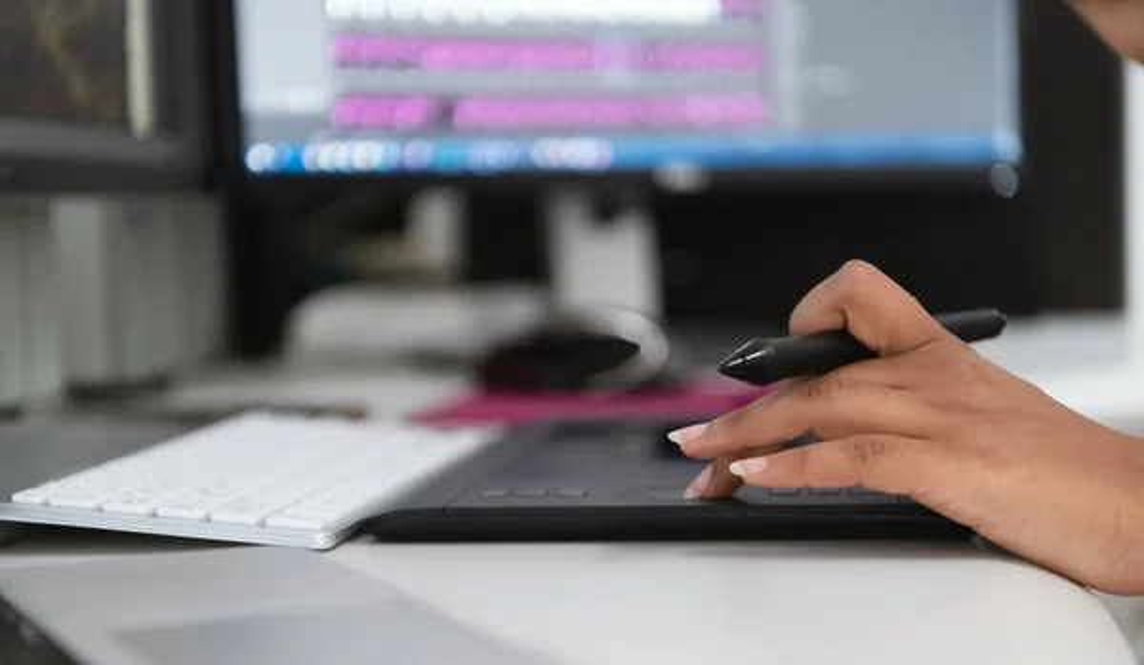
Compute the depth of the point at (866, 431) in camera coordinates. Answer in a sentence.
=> The distance between the lens and the point at (866, 431) is 84.8cm.
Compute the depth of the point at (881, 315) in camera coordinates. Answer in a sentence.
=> The distance between the lens and the point at (881, 315) is 85.2cm.
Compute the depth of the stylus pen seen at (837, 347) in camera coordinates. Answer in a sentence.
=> The distance between the lens and the stylus pen seen at (837, 347) is 85.4cm.
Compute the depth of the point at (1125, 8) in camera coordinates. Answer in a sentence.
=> The distance between the lens and the point at (1125, 8) is 97.4cm.
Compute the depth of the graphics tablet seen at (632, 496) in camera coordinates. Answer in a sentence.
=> The distance between the lens and the graphics tablet seen at (632, 496) is 88.3cm.
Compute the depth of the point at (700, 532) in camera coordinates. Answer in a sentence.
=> The distance between the lens and the point at (700, 532) is 84.9cm.
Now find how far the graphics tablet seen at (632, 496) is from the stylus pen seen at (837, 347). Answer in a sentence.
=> A straight line from the stylus pen seen at (837, 347) to the graphics tablet seen at (632, 496) would be 11.3cm long.
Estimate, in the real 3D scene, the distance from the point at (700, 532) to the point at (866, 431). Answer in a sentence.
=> The direct distance between the point at (700, 532) and the point at (866, 431) works out to 8.2cm.
